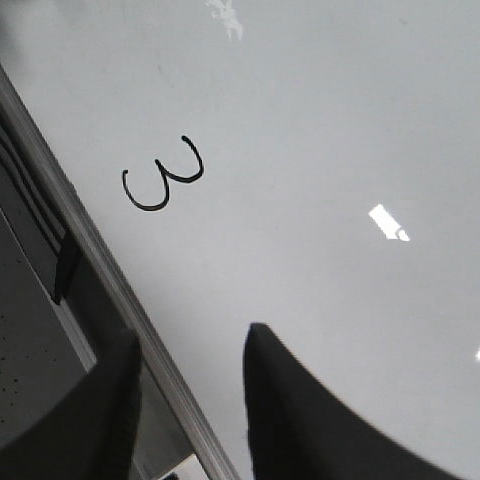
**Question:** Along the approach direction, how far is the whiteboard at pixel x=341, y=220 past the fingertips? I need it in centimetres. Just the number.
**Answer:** 17.5

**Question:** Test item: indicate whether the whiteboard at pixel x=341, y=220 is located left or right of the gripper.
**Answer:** right

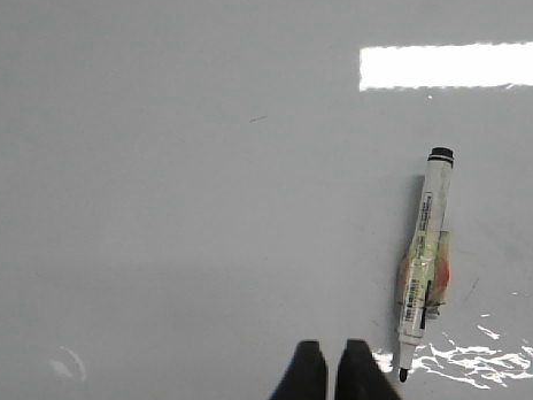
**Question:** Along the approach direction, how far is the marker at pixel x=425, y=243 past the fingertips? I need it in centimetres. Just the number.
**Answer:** 20.1

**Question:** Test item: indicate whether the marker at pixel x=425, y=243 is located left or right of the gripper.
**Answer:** right

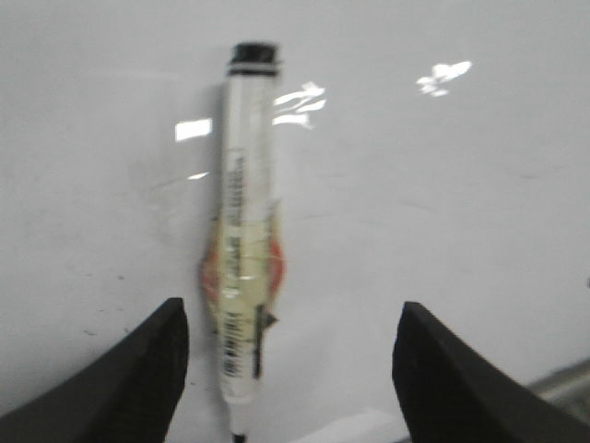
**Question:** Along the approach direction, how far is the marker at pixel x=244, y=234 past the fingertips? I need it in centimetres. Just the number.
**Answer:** 4.1

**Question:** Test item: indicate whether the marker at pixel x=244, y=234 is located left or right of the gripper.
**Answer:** left

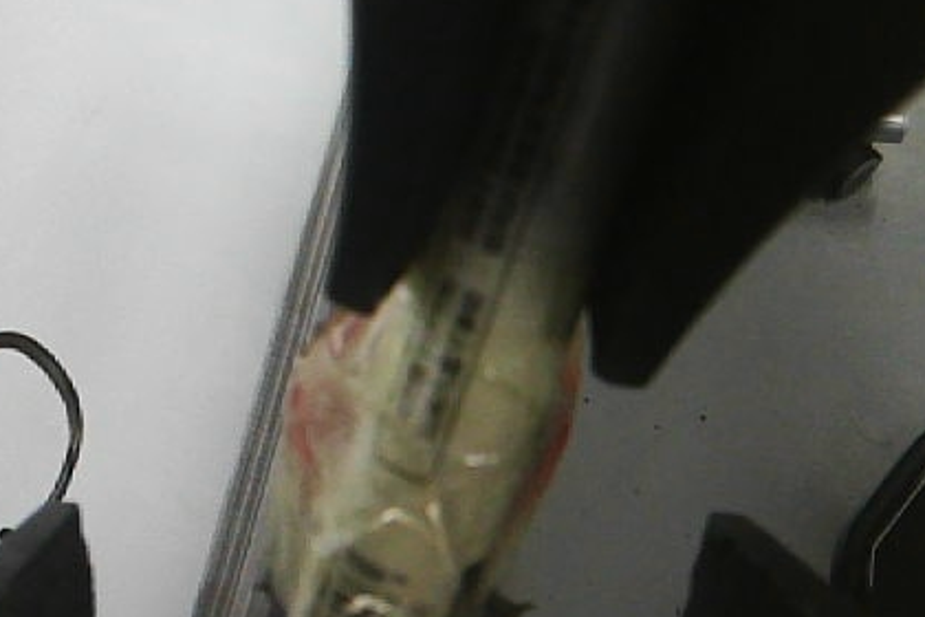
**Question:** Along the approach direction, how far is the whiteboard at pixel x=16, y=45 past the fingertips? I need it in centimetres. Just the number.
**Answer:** 14.4

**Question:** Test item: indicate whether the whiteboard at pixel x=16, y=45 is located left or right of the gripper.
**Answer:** left

